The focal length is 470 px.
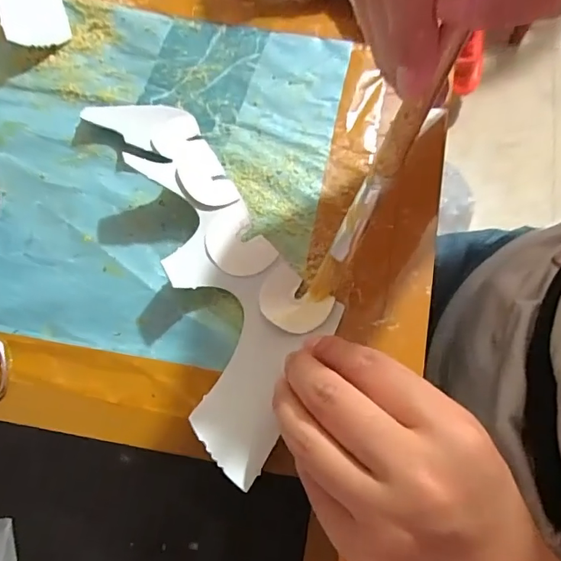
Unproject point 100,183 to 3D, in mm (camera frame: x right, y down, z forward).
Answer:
(-100, -53, 262)

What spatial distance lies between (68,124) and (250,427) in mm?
202

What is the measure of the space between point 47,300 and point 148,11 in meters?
0.195

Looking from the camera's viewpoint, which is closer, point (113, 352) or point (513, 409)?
point (113, 352)

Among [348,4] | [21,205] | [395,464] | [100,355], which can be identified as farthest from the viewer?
[348,4]

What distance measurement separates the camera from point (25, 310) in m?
0.232

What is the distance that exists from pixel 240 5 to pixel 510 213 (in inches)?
40.20

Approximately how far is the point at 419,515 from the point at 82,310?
0.584 ft

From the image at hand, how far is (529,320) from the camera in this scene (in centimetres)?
31.0

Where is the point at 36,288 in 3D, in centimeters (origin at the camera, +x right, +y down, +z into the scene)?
(-12.6, 0.5, 23.8)

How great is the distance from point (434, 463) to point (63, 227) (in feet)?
0.702

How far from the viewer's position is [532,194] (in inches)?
45.15

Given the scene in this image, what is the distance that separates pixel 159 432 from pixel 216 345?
0.050 meters

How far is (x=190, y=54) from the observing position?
301 mm

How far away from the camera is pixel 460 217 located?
0.957 meters

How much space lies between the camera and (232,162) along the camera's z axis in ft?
0.897

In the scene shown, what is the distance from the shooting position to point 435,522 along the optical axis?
14.9 cm

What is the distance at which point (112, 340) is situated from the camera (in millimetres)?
228

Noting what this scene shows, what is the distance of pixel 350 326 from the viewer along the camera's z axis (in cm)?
24.0

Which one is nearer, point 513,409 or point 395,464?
point 395,464

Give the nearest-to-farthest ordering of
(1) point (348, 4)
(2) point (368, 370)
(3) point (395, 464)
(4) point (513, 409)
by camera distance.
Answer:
(3) point (395, 464), (2) point (368, 370), (4) point (513, 409), (1) point (348, 4)

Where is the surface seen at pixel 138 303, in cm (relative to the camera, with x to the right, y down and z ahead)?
(-7.2, 1.2, 23.5)

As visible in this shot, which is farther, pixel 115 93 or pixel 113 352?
pixel 115 93
